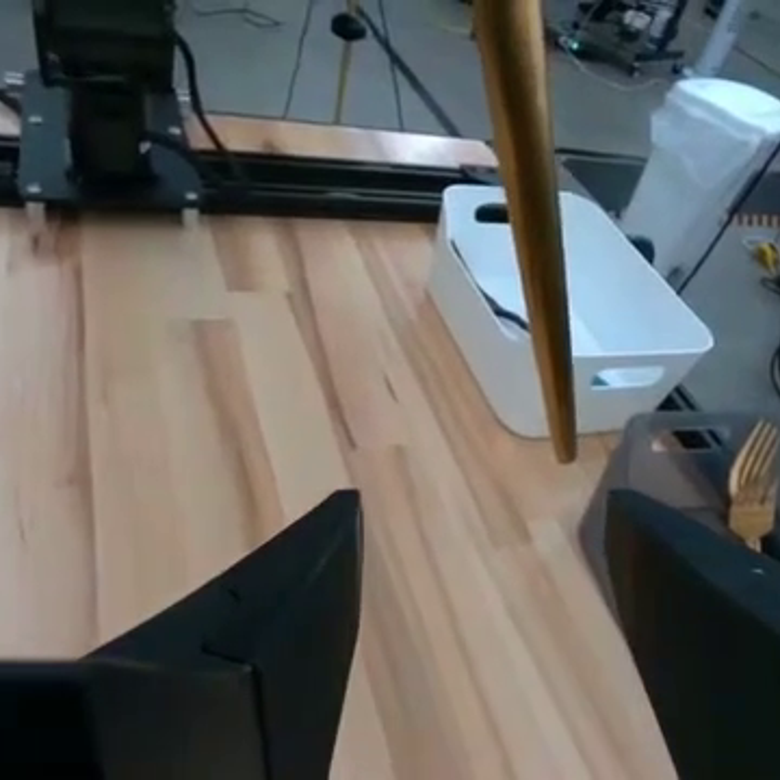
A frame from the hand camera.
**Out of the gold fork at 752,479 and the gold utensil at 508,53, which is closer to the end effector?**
the gold utensil

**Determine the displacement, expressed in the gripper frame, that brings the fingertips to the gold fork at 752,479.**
17.7 cm right; 13.7 cm down; 27.3 cm forward

